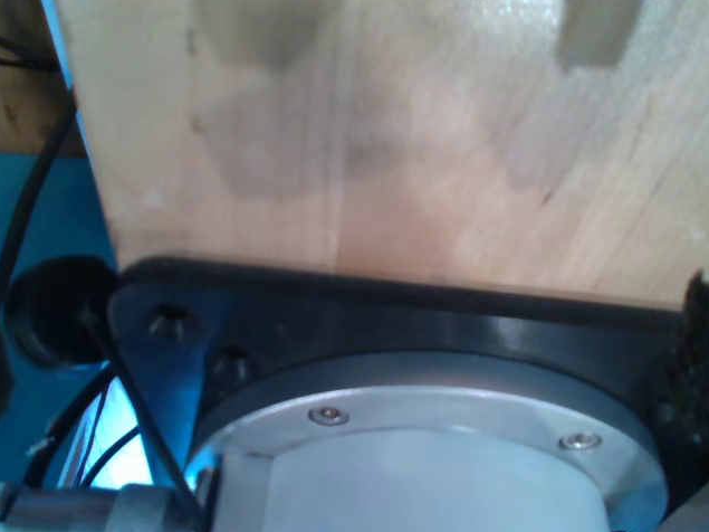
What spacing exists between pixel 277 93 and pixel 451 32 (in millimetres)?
27

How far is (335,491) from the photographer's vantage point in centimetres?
13.5

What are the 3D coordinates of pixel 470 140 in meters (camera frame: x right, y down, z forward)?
(0.018, -0.020, 0.106)

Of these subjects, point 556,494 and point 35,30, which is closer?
point 556,494

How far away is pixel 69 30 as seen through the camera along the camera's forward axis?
9.8 centimetres

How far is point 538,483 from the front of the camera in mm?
140

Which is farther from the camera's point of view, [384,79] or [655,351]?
[655,351]

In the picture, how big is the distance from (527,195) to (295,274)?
0.151ft

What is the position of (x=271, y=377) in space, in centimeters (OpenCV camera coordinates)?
(-1.7, 2.3, 14.2)

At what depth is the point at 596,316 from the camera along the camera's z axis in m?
0.13

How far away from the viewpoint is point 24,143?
43.16 inches

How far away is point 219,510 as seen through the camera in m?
0.15

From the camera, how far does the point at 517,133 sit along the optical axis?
0.10 meters

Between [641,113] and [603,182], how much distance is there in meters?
0.01

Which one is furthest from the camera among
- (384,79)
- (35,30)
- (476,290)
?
(35,30)

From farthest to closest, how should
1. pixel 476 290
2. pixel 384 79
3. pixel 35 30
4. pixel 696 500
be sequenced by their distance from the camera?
1. pixel 35 30
2. pixel 696 500
3. pixel 476 290
4. pixel 384 79

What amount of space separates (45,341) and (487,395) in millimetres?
89

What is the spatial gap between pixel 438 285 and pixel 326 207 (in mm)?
29

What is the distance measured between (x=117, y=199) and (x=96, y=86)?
0.075 ft

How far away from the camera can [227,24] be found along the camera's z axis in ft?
0.31

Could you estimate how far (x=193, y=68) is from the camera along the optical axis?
0.10 metres

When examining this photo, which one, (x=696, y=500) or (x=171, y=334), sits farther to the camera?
(x=696, y=500)

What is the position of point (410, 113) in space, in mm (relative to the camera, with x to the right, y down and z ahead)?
(8, -23, 103)
